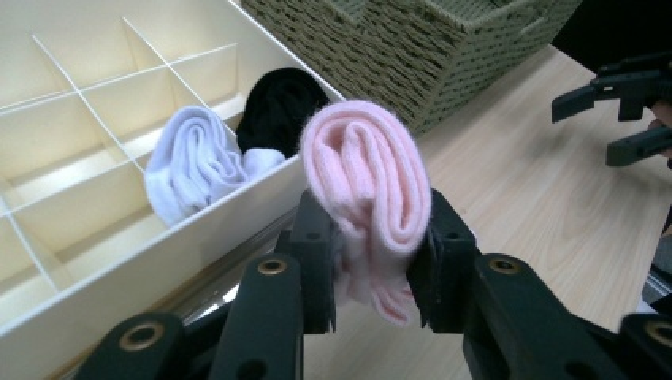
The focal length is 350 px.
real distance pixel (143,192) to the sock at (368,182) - 179 millimeters
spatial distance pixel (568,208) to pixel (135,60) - 409 millimeters
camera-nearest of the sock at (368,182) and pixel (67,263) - the sock at (368,182)
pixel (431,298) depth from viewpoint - 77 millimeters
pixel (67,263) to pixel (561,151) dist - 448 millimeters
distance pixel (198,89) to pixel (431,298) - 257 millimeters
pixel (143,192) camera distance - 212 millimeters
